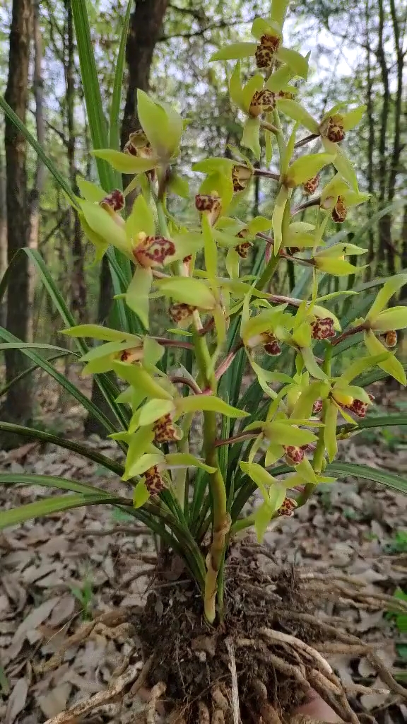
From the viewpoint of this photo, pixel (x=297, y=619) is 367 mm away.
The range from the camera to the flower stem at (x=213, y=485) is 277 mm.
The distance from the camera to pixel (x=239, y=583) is 369 mm.
